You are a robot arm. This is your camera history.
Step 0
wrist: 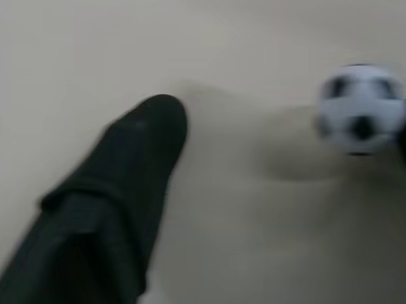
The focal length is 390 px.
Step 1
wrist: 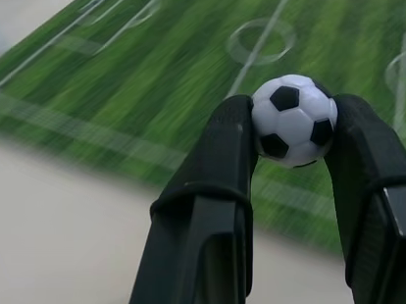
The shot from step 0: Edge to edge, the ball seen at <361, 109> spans 2.1 centimeters.
